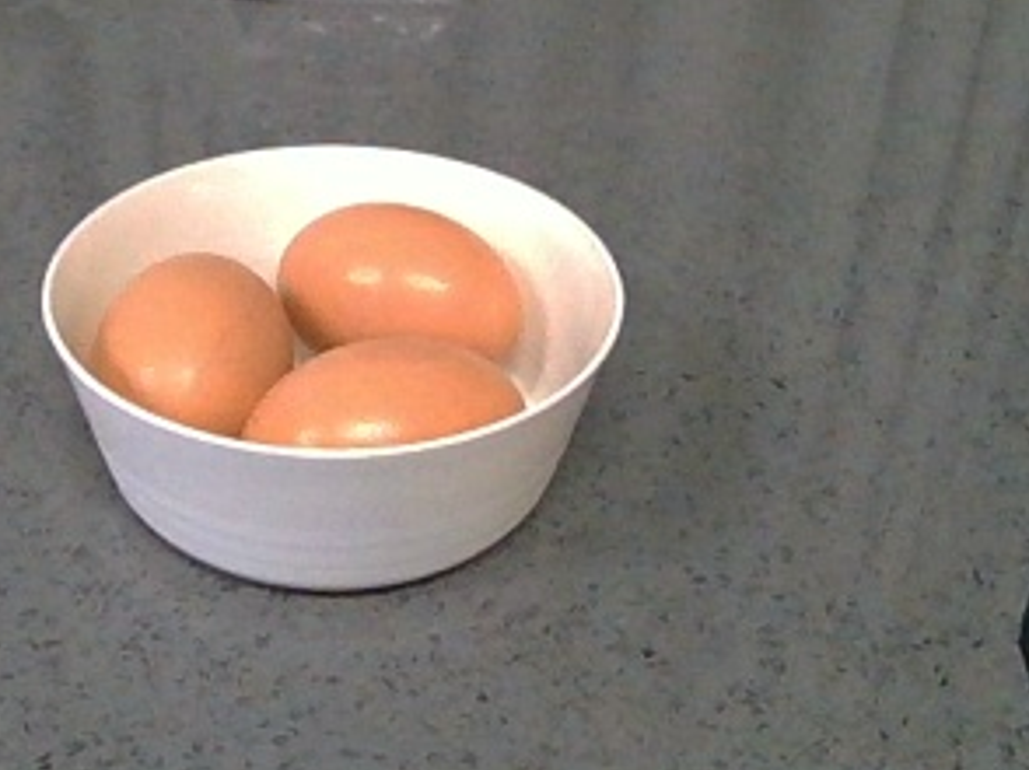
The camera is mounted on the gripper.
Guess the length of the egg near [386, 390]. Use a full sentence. The longest side of the egg near [386, 390] is approximately 47 mm.
